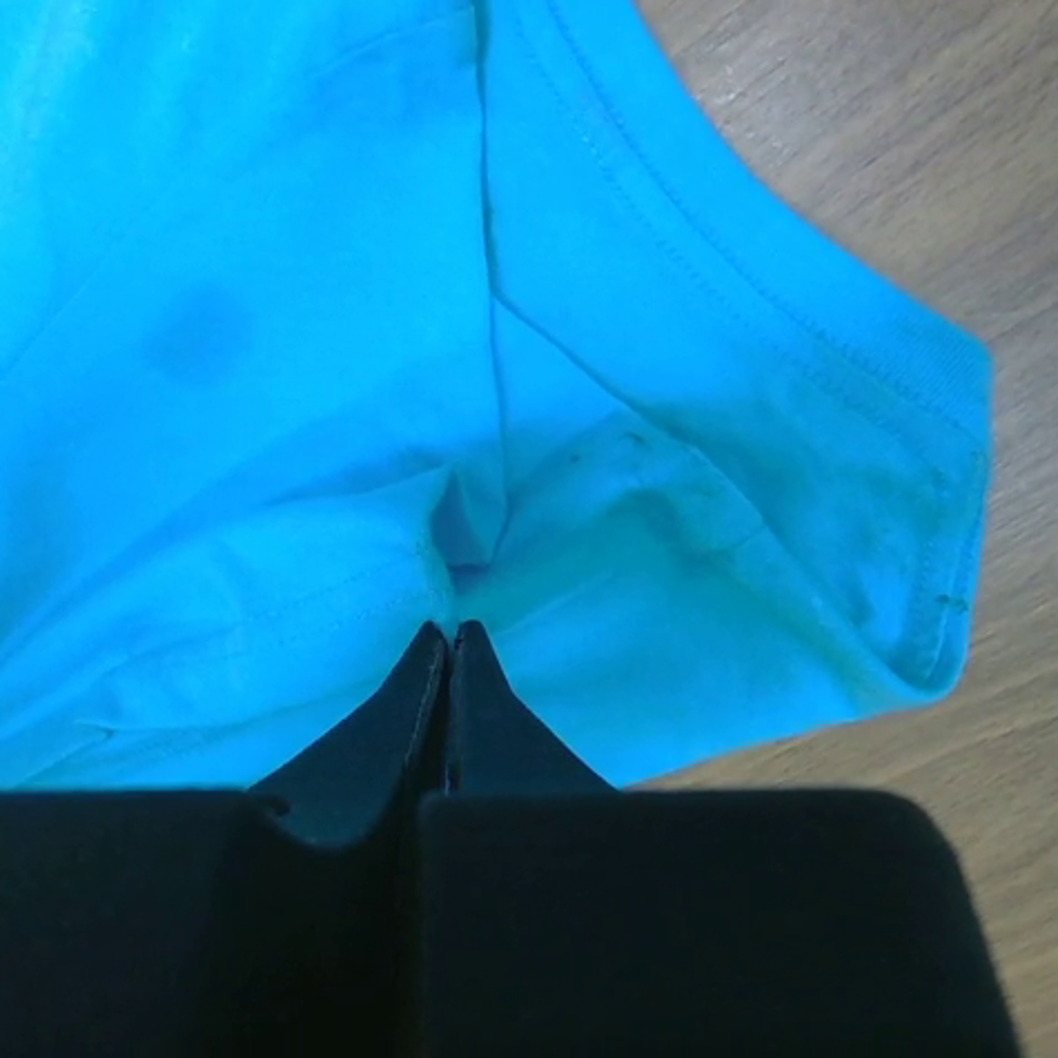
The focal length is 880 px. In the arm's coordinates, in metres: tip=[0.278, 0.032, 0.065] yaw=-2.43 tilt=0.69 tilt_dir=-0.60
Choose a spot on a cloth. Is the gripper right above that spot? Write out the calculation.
Cloth: pixel (230, 339)
Going straight down, the gripper lands at: (497, 581)
Error right in the picture ~ -0.059 m
Error up in the picture ~ 0.052 m
Picture right, in the arm's axes = (cos(yaw), sin(yaw)) = (cos(-2.43), sin(-2.43)) = (-0.757, -0.653)
Picture up, in the arm's axes = (-sin(yaw), cos(yaw)) = (0.653, -0.757)
Move = error right * picture right + error up * picture up = -0.059 * (-0.757, -0.653) + 0.052 * (0.653, -0.757) = (0.079, -0.001) m
New position = tip + move = (0.278, 0.032) + (0.079, -0.001) = (0.357, 0.031) m
Length of the move = sqrt(0.079**2 + (-0.001)**2) = 0.079 m
Lined up (within 0.02 m)? 0.079 >= 0.02, so no
